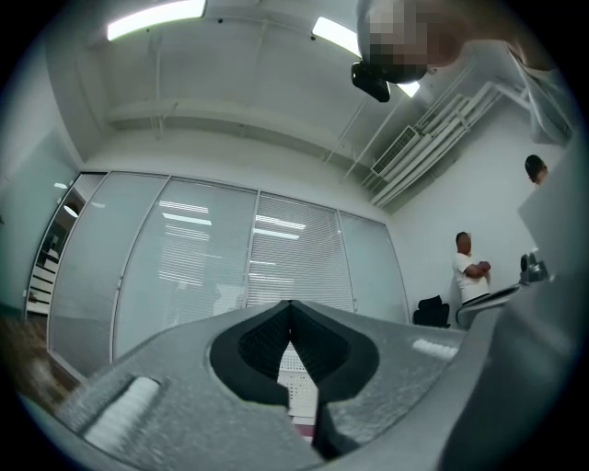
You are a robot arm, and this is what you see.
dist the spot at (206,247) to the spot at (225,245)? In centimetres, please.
16 cm.
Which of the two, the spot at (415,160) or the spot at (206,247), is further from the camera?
The spot at (415,160).
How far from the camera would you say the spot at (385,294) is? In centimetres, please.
153 cm.
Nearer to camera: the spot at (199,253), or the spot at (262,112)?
The spot at (199,253).
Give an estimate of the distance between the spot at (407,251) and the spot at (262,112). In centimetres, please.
320 cm.
